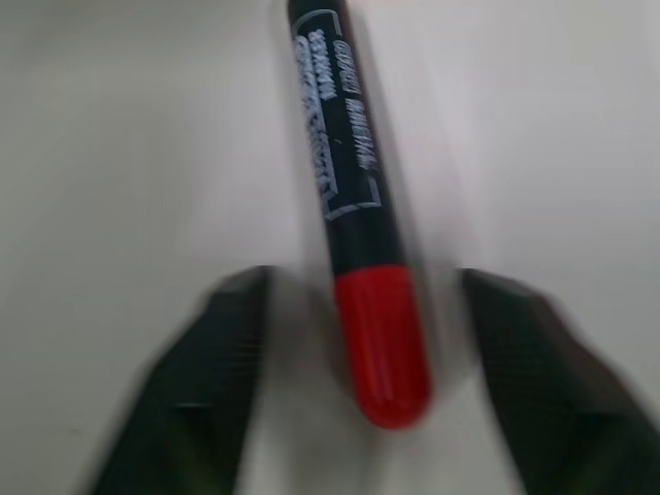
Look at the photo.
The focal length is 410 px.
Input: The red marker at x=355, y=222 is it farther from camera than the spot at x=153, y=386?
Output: Yes
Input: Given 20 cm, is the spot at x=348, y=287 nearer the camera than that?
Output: Yes
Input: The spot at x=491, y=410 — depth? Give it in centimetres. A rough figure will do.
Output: About 8 cm
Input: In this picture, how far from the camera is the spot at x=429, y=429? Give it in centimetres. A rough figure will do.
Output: About 9 cm
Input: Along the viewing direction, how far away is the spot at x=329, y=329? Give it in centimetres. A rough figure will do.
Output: About 10 cm
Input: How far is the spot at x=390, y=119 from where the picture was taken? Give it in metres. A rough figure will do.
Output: About 0.11 m
